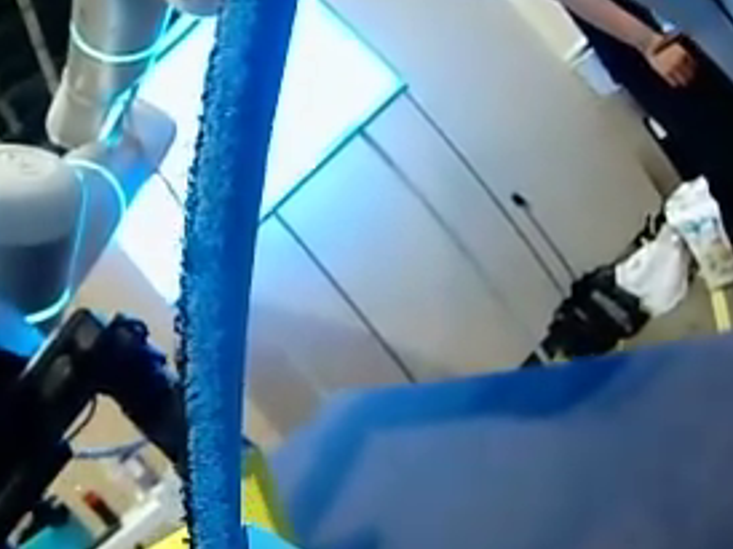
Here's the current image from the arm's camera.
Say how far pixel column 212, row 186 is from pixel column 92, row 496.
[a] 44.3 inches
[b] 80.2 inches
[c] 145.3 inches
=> [b] 80.2 inches
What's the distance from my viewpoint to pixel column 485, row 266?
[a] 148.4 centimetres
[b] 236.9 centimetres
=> [b] 236.9 centimetres
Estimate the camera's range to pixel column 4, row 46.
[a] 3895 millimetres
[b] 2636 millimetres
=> [a] 3895 millimetres
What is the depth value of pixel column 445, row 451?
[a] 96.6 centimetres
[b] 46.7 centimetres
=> [b] 46.7 centimetres
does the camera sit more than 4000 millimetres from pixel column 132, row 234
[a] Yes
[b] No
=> [b] No
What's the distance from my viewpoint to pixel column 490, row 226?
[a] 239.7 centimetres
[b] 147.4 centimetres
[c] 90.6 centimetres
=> [a] 239.7 centimetres
